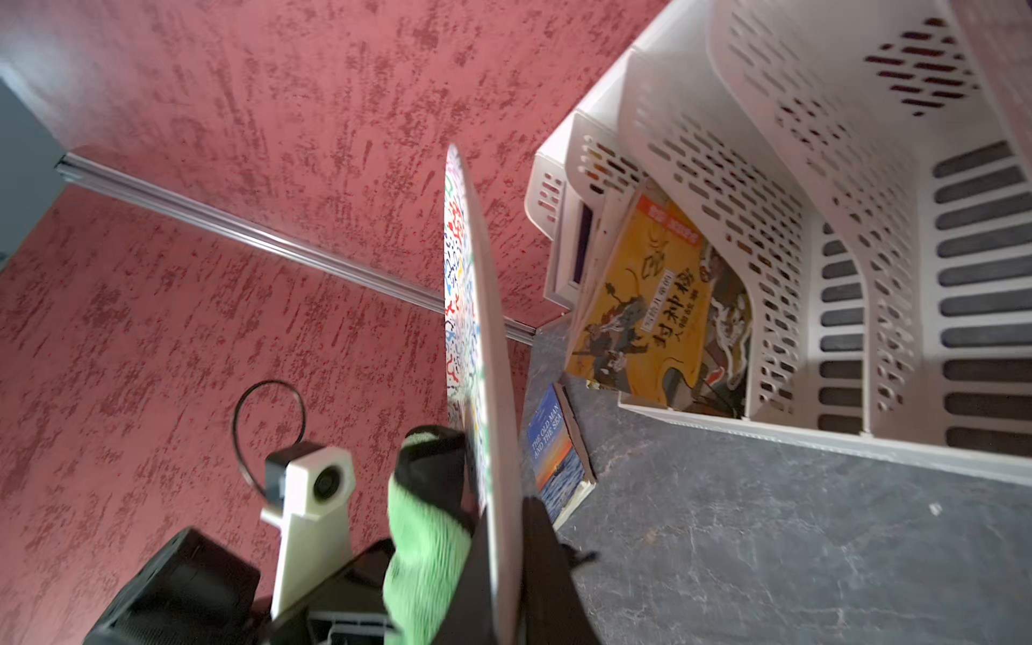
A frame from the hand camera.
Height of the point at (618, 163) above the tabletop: 21.2 centimetres
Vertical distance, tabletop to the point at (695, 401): 7.1 centimetres
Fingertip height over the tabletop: 36.0 centimetres
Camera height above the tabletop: 41.2 centimetres
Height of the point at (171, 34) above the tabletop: 67.9 centimetres
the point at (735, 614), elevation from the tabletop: 0.0 centimetres
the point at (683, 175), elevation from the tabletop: 19.9 centimetres
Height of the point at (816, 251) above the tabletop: 0.0 centimetres
